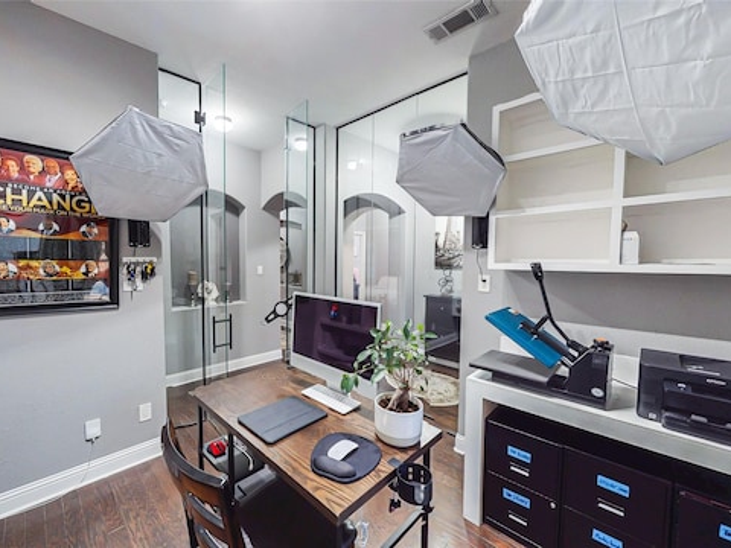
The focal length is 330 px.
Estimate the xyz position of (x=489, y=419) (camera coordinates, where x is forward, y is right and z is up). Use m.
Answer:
(1.91, 0.65, -0.79)

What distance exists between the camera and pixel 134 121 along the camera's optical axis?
1.53 meters

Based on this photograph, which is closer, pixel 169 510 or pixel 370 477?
pixel 370 477

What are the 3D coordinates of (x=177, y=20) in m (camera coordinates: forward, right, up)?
(1.89, -1.16, 1.54)

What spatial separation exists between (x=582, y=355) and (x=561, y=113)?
1081 mm

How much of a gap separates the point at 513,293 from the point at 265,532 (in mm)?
1985

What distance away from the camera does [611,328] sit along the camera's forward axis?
208 centimetres

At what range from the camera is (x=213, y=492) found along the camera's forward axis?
81 cm

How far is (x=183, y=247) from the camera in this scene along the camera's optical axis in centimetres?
278

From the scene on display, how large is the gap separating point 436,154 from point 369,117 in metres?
1.85

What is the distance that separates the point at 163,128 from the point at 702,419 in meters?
2.71

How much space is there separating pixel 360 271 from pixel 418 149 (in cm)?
199

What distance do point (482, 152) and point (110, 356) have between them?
262cm

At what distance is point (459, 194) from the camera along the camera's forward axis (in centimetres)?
206

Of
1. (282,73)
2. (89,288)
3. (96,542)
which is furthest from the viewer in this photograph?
(282,73)

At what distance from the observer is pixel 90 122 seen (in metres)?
1.89

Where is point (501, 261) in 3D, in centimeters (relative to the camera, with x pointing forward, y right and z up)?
(228, 85, 8)

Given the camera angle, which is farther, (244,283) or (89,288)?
(244,283)

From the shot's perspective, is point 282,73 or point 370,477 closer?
point 370,477

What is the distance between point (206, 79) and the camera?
8.55ft

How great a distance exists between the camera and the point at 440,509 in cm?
203

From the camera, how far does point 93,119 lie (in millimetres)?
1904

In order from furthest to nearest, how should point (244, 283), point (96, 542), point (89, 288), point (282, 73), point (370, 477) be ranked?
1. point (244, 283)
2. point (282, 73)
3. point (89, 288)
4. point (96, 542)
5. point (370, 477)
